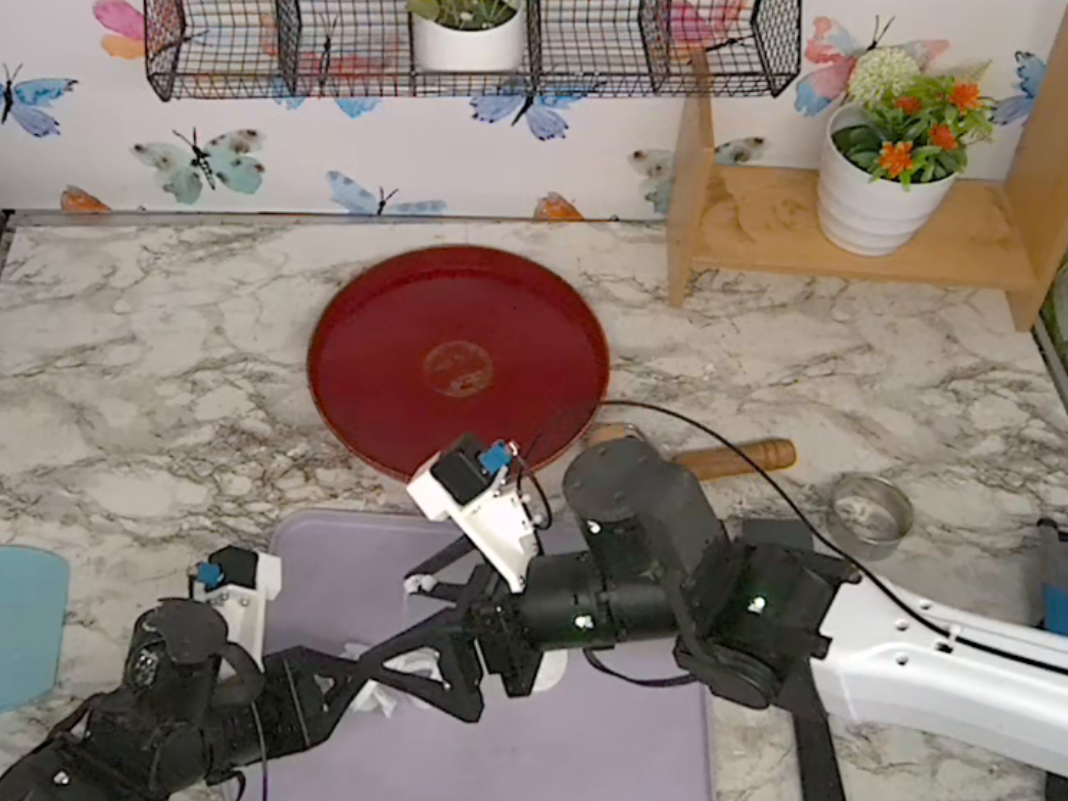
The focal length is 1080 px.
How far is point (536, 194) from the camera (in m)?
1.25
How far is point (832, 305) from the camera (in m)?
1.16
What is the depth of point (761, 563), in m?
0.62
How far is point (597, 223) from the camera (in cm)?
124.6
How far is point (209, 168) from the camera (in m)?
1.23
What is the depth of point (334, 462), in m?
1.03
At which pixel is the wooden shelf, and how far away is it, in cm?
(765, 225), 113.0 cm
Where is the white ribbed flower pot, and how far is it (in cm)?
(861, 214), 105.9 cm
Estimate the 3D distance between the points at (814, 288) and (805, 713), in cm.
68.6
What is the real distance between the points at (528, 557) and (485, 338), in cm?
46.6
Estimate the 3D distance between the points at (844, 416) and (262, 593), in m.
0.61
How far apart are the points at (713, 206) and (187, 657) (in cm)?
74.2
